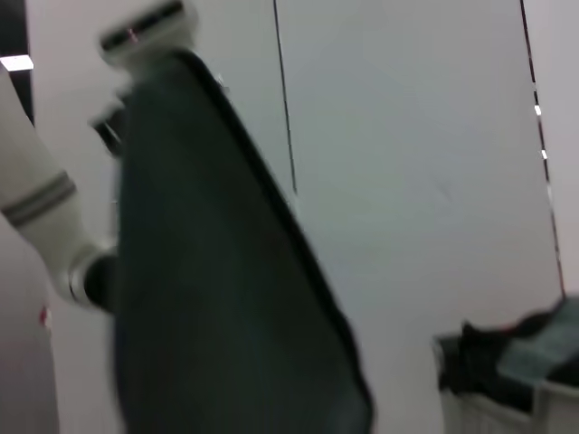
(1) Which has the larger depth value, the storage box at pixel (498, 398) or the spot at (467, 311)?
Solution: The spot at (467, 311)
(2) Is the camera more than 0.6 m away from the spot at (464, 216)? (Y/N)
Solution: Y
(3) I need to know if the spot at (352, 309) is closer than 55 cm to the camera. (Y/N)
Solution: N
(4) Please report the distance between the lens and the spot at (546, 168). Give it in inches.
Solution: 34.8 in
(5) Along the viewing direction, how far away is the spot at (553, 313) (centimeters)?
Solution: 63.6 cm
